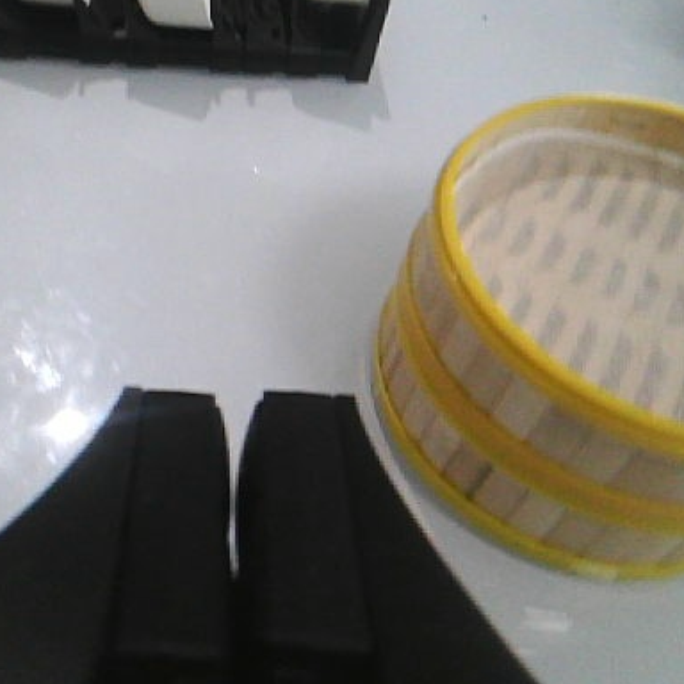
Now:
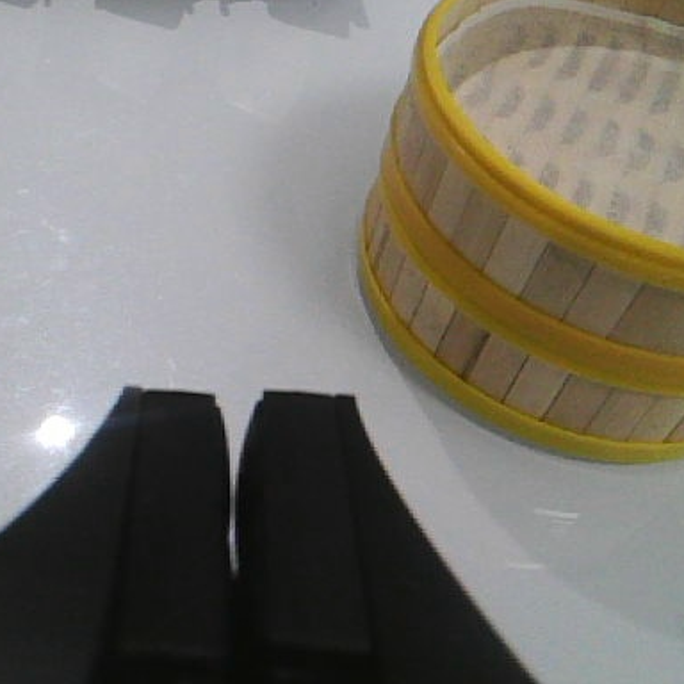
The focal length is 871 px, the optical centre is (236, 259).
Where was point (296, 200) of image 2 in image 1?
[314, 305]
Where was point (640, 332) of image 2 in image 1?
[636, 487]
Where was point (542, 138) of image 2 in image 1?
[550, 276]
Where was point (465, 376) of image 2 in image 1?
[470, 497]
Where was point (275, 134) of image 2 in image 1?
[296, 234]
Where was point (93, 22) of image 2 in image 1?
[125, 112]
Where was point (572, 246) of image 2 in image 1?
[573, 410]
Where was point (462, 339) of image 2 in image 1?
[468, 468]
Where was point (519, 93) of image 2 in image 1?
[530, 227]
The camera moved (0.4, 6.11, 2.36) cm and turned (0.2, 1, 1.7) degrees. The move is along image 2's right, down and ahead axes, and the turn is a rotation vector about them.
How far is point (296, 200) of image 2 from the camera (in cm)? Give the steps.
In image 1: (314, 305)
Lens distortion: small
Without the rotation = (314, 305) rotated by (-0.2, -1, -1.7) degrees = (300, 306)
Shift in y = 306 - 200 = 106 px
Pixels from centre = 306 - 259 = 47 px
Depth = (focal length × move down - pixels from centre × move ahead) / shift = (871 × 6.11 - 47 × 2.36) / 106 = (5321.81 - 110.92) / 106 = 5210.89 / 106 = 49.2 cm
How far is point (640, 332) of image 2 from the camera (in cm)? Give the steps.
In image 1: (636, 487)
Lens distortion: small
Without the rotation = (636, 487) rotated by (-0.2, -1, -1.7) degrees = (625, 477)
Shift in y = 477 - 332 = 145 px
Pixels from centre = 477 - 259 = 218 px
Depth = (focal length × move down - pixels from centre × move ahead) / shift = (871 × 6.11 - 218 × 2.36) / 145 = (5321.81 - 514.48) / 145 = 4807.33 / 145 = 33.2 cm
